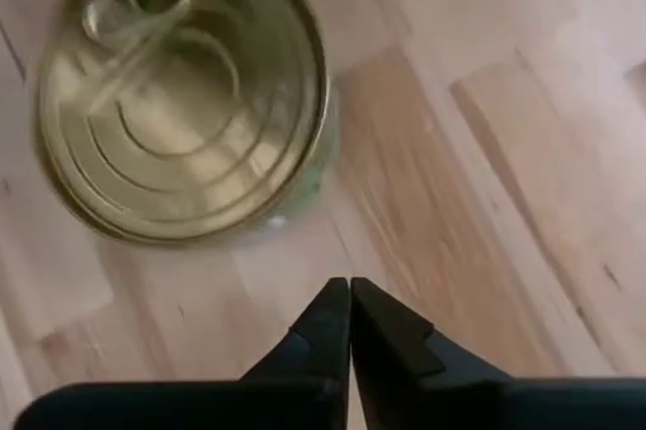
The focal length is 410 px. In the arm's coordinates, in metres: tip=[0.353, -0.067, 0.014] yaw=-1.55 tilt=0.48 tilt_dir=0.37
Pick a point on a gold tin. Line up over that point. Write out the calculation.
Gold tin: pixel (185, 110)
Spot straight below the gripper: (359, 288)
Gap right in the image ≈ -0.055 m
Gap up in the image ≈ 0.057 m
Image right, in the arm's axes = (cos(yaw), sin(yaw)) = (cos(-1.55), sin(-1.55)) = (0.021, -1.000)
Image up, in the arm's axes = (-sin(yaw), cos(yaw)) = (1.000, 0.021)
Move = gap right · image right + gap up · image up = -0.055 · (0.021, -1.000) + 0.057 · (1.000, 0.021) = (0.056, 0.056) m
Target = tip + move = (0.353, -0.067) + (0.056, 0.056) = (0.409, -0.011) m
Length of the move = √(0.056² + 0.056²) = 0.079 m
Lined up before the move (within 0.02 m)? 0.079 ≥ 0.02, so no
